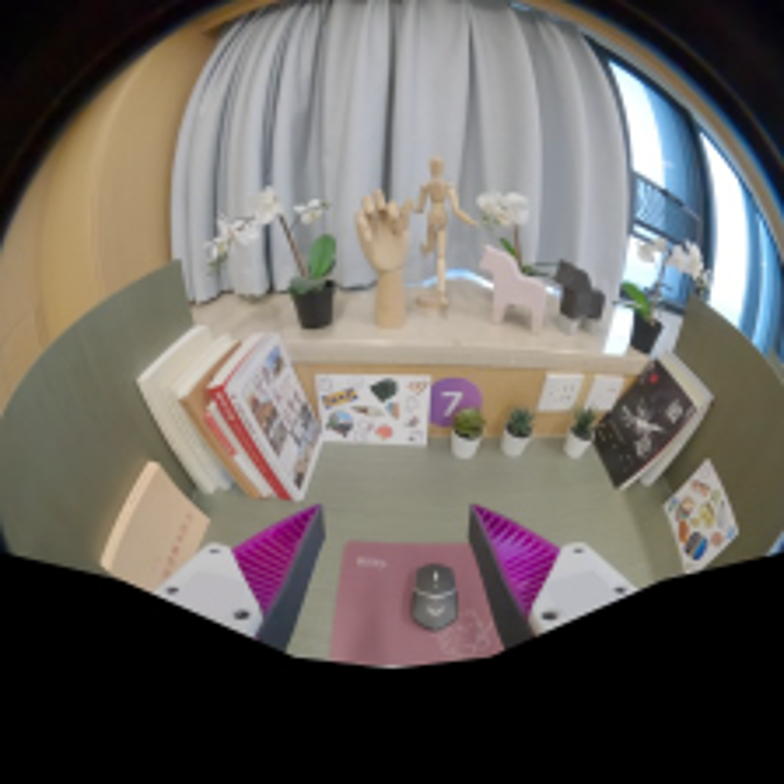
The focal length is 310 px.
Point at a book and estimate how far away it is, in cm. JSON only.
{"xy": [155, 530], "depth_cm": 31.8}
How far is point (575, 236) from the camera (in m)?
0.68
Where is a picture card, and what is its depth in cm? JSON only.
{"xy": [351, 411], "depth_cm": 59.1}
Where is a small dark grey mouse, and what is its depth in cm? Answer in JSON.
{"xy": [435, 603], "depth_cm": 31.6}
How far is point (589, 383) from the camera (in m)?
0.54
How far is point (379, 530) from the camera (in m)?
0.46
